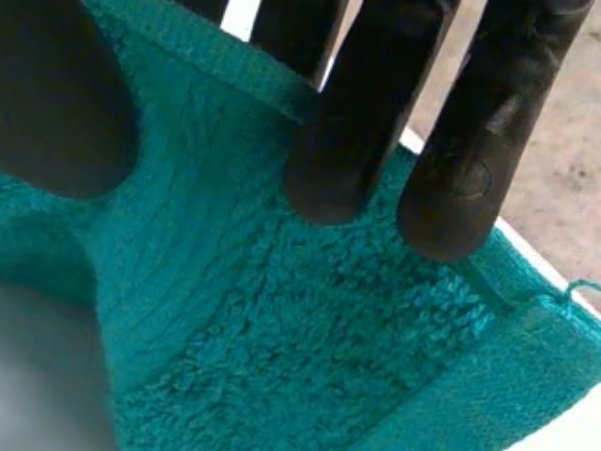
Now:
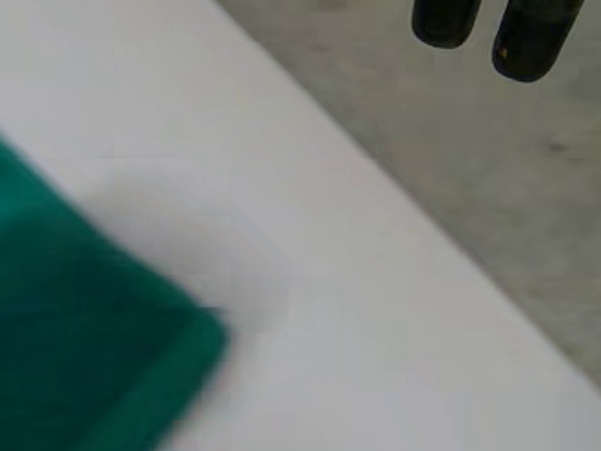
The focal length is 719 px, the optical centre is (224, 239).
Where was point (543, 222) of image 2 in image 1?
out of view
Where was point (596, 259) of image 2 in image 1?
out of view
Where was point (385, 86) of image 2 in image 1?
out of view
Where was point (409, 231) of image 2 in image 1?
out of view
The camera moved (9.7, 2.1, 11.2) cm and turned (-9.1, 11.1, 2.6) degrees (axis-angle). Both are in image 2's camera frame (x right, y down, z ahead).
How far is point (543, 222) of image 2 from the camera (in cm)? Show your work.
Same point in image 1: out of view, so can't triangulate
Depth ≈ 55.4 cm
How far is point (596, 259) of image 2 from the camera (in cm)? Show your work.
Same point in image 1: out of view, so can't triangulate
Depth ≈ 54.9 cm
